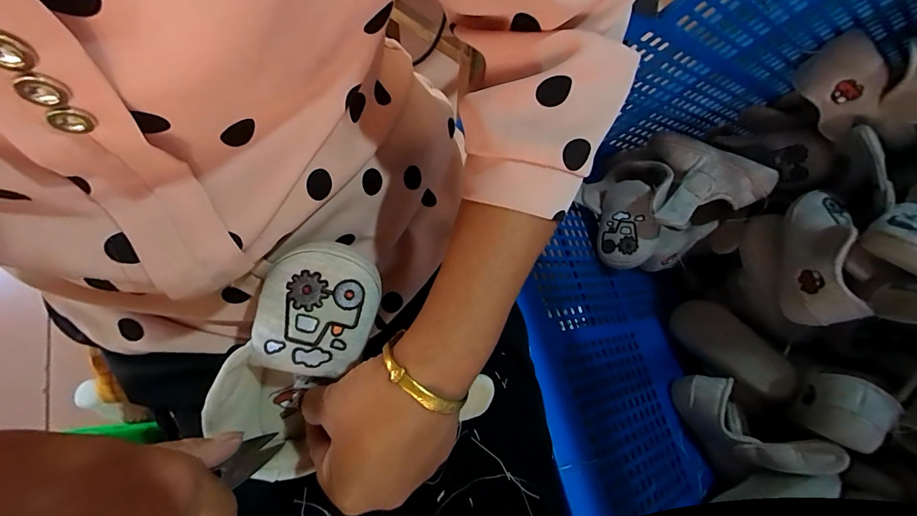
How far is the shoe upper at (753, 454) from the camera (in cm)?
44.1
